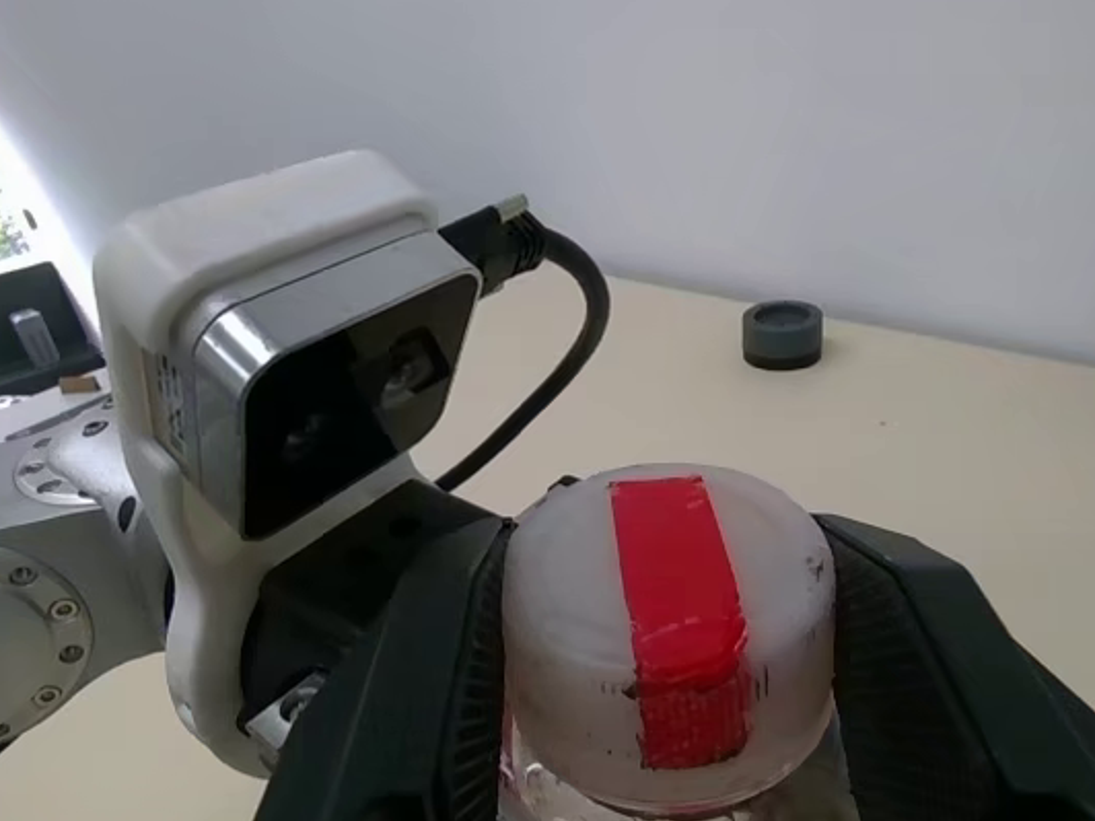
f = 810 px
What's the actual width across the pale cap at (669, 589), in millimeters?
For the pale cap at (669, 589), the width is 35 mm.

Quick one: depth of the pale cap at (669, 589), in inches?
The distance between the lens and the pale cap at (669, 589) is 3.3 in.

